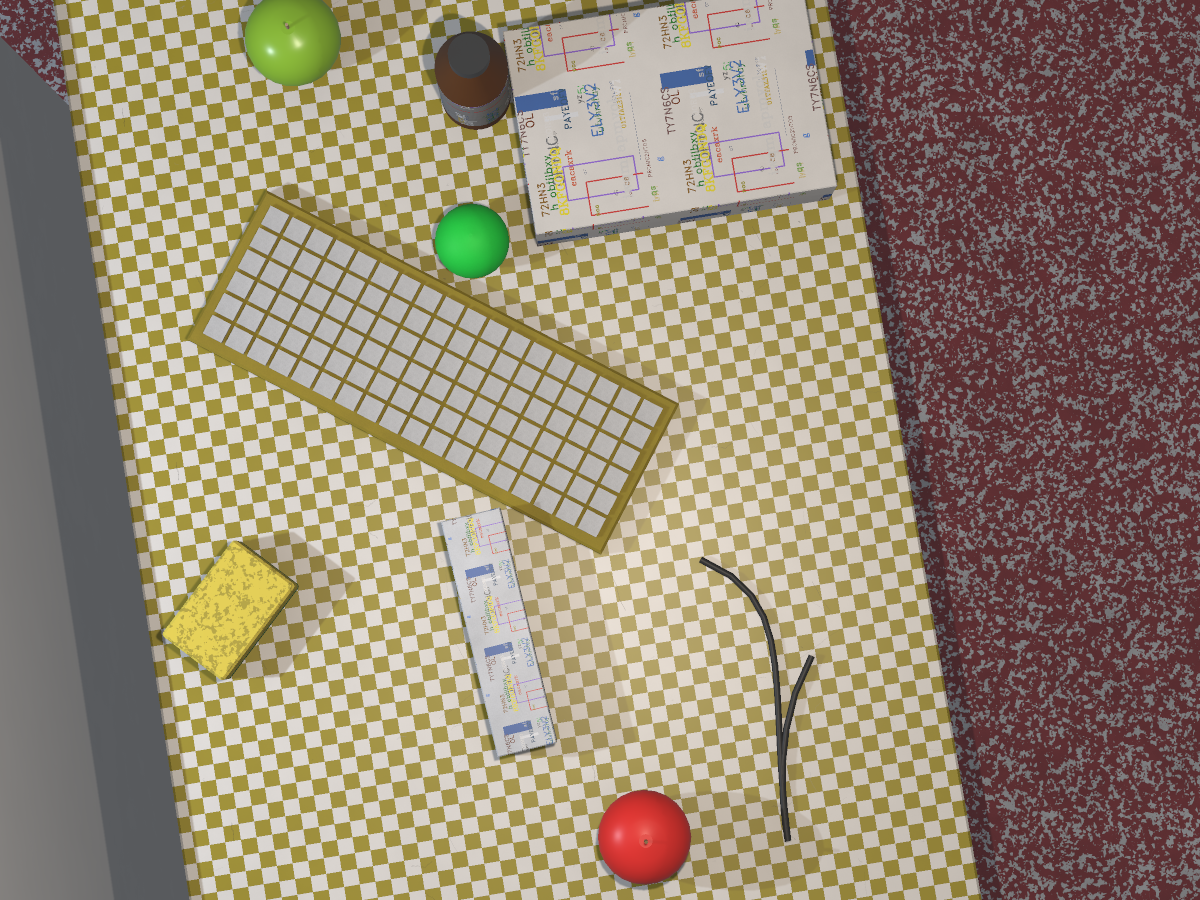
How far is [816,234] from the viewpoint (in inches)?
75.31

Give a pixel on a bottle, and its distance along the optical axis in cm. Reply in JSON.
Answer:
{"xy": [473, 80], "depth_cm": 179.3}

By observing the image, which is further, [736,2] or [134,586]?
[134,586]

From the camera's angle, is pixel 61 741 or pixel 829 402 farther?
pixel 61 741

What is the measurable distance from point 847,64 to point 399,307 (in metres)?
1.090

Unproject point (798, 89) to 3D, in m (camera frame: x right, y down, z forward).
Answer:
(0.150, -0.272, 1.858)

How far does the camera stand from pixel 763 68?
1859 millimetres

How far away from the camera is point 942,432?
2.802 metres

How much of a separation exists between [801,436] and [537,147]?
301 mm

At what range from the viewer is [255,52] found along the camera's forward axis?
186.3 centimetres

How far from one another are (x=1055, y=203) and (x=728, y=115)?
1.055m

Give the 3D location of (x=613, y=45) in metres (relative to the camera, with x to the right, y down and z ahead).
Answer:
(0.010, -0.305, 1.858)

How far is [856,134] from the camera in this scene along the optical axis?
2.824 m

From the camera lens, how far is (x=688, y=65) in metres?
1.858

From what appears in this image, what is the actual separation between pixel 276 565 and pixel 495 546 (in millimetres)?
173

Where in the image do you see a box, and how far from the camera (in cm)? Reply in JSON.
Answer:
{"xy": [668, 116], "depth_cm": 185.5}

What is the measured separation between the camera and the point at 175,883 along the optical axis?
2623 mm

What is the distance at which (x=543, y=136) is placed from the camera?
6.080ft

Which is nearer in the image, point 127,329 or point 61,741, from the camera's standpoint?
point 127,329
